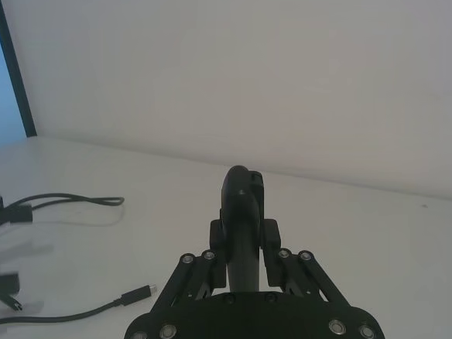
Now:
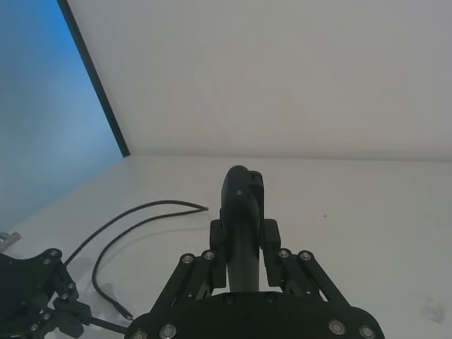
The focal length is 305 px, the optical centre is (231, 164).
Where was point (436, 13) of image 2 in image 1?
[373, 45]
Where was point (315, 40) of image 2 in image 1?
[263, 47]
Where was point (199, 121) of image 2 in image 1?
[127, 110]
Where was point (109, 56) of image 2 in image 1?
[27, 16]
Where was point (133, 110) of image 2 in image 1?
[49, 85]
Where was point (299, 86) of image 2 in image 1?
[240, 90]
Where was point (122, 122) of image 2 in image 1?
[33, 97]
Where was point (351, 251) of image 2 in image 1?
hidden
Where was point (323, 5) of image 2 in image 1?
[276, 14]
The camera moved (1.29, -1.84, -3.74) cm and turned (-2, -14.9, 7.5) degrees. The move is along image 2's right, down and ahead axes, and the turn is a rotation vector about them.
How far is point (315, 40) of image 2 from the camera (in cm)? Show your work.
Match in image 1: (263, 47)
Lens distortion: small
With the camera's turn undone = (263, 47) rotated by (2, 14.9, -7.5) degrees = (330, 19)
Shift in y = 19 - 40 = -21 px
Pixels from centre = 19 - 164 = -145 px
Depth = (focal length * move down - pixels from centre * move ahead) / shift = (305 * (-1.84) - (-145) * (-3.74)) / (-21) = (-561.2 - 542.3) / (-21) = -1103.5 / (-21) = 52.5 cm
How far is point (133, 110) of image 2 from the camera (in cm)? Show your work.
Match in image 1: (49, 85)
Lens distortion: small
With the camera's turn undone = (49, 85) rotated by (2, 14.9, -7.5) degrees = (135, 100)
Shift in y = 100 - 110 = -10 px
Pixels from centre = 100 - 164 = -64 px
Depth = (focal length * move down - pixels from centre * move ahead) / shift = (305 * (-1.84) - (-64) * (-3.74)) / (-10) = (-561.2 - 239.36) / (-10) = -800.56 / (-10) = 80.1 cm
